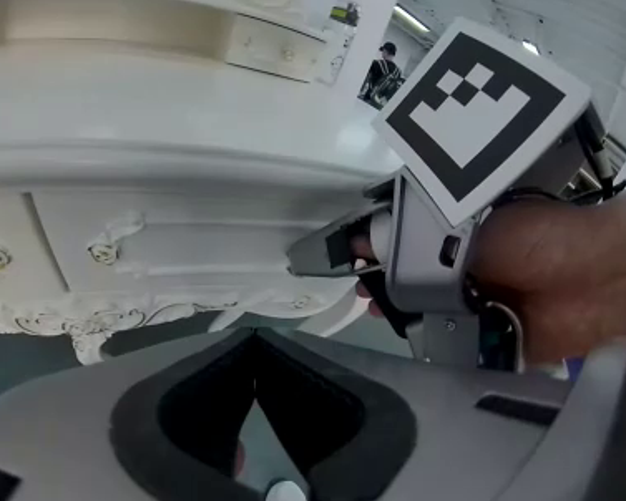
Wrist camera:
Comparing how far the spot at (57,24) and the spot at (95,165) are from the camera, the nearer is the spot at (95,165).
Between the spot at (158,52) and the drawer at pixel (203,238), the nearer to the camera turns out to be the drawer at pixel (203,238).
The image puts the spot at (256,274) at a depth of 241 millimeters.
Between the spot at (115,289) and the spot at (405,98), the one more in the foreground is the spot at (405,98).
